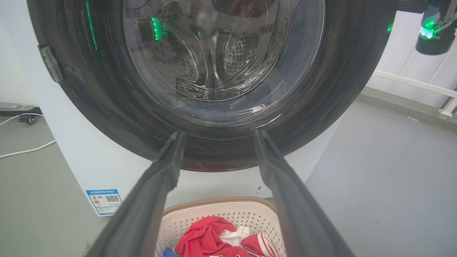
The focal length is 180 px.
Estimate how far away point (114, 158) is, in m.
0.358
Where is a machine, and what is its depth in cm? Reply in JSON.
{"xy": [89, 157], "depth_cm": 34.5}
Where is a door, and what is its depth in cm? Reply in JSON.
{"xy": [107, 117], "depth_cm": 27.0}
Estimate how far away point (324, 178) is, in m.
0.712
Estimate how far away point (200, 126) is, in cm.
33.8
